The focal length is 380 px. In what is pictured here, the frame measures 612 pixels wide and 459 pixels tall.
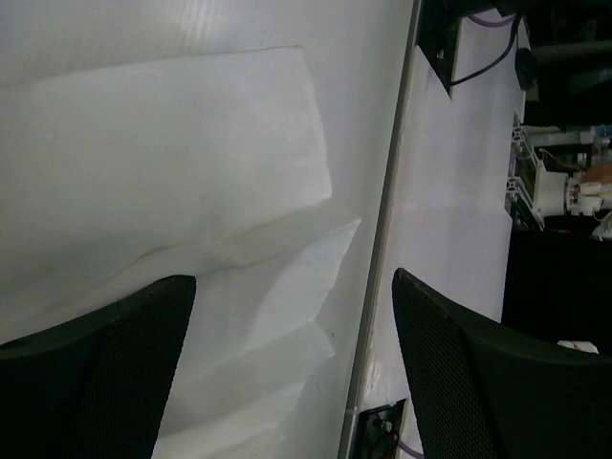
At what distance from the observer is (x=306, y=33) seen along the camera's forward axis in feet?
0.962

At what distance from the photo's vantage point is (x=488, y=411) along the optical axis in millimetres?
72

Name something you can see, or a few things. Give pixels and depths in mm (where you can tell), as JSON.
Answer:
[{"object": "metal rail", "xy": [378, 258], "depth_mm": 398}, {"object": "clothing", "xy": [191, 182]}]

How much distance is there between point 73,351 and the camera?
7.4cm

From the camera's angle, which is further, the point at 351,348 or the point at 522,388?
the point at 351,348

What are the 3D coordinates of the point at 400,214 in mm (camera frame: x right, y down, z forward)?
(106, -21, 424)

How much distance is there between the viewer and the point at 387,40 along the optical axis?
1.291ft

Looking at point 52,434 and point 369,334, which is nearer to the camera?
point 52,434

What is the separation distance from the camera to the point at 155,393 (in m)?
0.113

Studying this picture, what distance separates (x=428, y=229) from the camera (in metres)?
0.490

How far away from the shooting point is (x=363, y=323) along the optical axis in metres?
0.383

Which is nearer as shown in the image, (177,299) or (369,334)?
(177,299)

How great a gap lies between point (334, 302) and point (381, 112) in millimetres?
203

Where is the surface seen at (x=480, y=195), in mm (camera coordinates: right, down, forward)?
(308, -66, 660)

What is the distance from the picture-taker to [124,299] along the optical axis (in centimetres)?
11.0

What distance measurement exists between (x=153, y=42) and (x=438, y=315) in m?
0.193

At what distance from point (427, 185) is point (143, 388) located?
0.438 metres

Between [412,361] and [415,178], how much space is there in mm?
359
